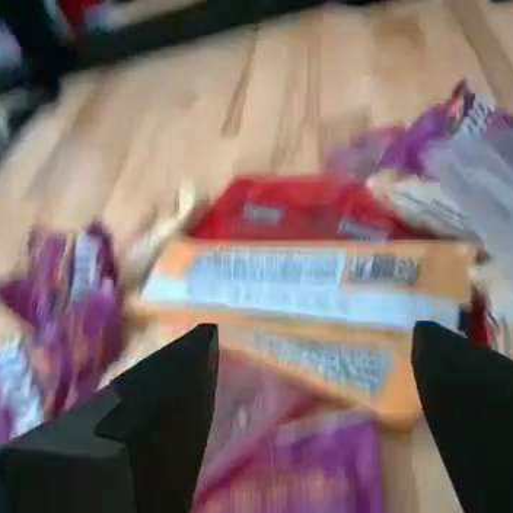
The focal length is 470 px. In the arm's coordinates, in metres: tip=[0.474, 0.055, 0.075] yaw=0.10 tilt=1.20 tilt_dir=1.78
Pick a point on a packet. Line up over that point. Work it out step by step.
Packet: at (308, 481)
Spot straight below the gripper: (362, 468)
Offset right in the image ≈ -0.018 m
Offset up in the image ≈ -0.003 m
Image right, in the arm's axes = (cos(yaw), sin(yaw)) = (cos(0.10), sin(0.10)) = (0.995, 0.100)
Image up, in the arm's axes = (-sin(yaw), cos(yaw)) = (-0.100, 0.995)
Move = offset right · image right + offset up · image up = -0.018 · (0.995, 0.100) + (-0.003) · (-0.100, 0.995) = (-0.018, -0.005) m
Goal = tip + move = (0.474, 0.055) + (-0.018, -0.005) = (0.456, 0.050) m
Distance to move = √((-0.018)² + (-0.005)²) = 0.019 m
Lined up before the move (within 0.02 m)? 0.019 < 0.02, so yes
